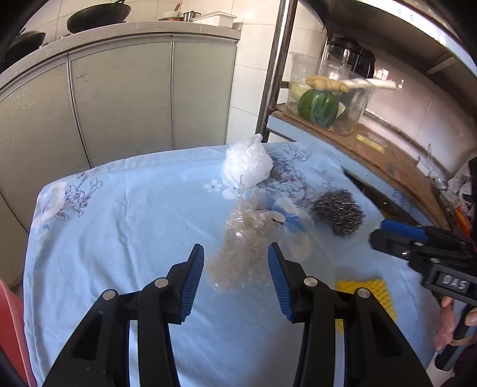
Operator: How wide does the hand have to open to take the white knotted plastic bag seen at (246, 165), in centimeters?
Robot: 6.2 cm
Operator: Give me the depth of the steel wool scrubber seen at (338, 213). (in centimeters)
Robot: 19.4 cm
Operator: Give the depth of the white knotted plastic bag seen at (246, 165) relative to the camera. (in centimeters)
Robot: 21.0 cm
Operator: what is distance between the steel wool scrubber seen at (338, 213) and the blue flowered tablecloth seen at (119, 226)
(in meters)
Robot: 0.252 m
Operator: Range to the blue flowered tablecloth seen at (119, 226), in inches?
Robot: 6.8 in
